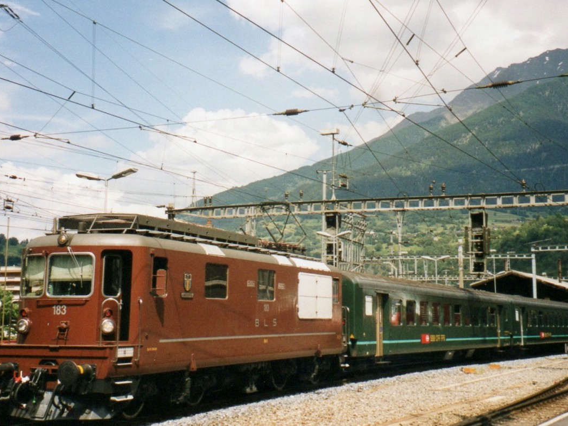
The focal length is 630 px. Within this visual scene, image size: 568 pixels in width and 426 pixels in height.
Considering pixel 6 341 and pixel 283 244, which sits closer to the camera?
pixel 6 341

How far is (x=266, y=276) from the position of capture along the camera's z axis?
49.5 ft

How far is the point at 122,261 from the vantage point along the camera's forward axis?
37.7ft

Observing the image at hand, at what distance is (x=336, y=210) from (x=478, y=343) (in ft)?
46.4

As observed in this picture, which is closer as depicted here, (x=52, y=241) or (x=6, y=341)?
(x=52, y=241)

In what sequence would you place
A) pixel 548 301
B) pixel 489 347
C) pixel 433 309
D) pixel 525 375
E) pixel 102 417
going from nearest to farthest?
1. pixel 102 417
2. pixel 525 375
3. pixel 433 309
4. pixel 489 347
5. pixel 548 301

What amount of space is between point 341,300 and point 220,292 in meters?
6.12

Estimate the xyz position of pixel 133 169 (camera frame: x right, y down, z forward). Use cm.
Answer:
(-549, -159, 2323)

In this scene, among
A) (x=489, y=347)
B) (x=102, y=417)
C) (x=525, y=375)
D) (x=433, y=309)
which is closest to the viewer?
(x=102, y=417)

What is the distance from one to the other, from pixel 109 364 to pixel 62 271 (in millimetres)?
2134

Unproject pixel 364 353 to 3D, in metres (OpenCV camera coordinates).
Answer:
(2.51, 4.38, 19.80)

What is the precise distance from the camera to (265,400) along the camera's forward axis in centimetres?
1432

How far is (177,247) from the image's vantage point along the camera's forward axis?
1240 cm

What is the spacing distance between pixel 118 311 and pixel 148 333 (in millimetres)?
681

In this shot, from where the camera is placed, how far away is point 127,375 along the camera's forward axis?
10928 mm

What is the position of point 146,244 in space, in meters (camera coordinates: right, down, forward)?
(-2.51, 0.58, 11.56)

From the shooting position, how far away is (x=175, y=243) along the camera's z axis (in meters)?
12.5

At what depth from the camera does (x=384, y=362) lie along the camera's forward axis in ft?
71.2

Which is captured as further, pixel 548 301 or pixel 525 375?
pixel 548 301

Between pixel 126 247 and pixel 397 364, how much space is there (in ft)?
59.6

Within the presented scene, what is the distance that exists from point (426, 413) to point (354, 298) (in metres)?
7.68

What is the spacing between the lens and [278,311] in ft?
50.5

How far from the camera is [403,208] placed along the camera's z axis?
3846 cm
